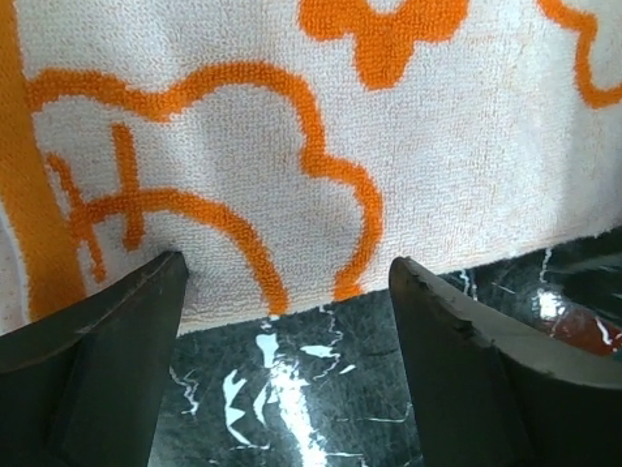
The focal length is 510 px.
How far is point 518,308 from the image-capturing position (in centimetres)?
22.3

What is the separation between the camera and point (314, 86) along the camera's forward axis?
5.39 inches

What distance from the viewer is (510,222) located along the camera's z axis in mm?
183

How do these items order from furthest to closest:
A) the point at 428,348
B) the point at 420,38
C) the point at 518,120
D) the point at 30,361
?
1. the point at 518,120
2. the point at 420,38
3. the point at 428,348
4. the point at 30,361

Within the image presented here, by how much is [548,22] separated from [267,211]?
0.108 m

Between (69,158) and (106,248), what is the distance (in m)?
0.026

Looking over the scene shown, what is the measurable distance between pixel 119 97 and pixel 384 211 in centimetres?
8.4

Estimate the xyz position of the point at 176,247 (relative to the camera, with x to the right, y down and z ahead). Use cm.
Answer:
(-3.7, 0.4, 14.0)

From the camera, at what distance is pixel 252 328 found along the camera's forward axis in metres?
0.174

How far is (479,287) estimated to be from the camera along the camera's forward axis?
209 mm

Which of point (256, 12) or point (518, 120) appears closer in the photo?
point (256, 12)

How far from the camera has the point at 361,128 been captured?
0.482ft

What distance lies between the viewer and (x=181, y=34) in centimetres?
12.0

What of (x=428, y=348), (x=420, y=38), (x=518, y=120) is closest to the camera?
(x=428, y=348)

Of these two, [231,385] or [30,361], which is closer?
[30,361]

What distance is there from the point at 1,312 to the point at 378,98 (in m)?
0.119

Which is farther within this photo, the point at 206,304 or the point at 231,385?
the point at 231,385

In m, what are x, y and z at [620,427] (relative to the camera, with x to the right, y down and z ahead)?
(0.030, 0.019, 0.051)

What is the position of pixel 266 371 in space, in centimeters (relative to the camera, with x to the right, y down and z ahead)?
(-1.6, 4.9, 18.3)

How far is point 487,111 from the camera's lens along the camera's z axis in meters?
0.162

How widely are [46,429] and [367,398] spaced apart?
15.3 centimetres

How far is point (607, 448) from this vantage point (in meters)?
0.055
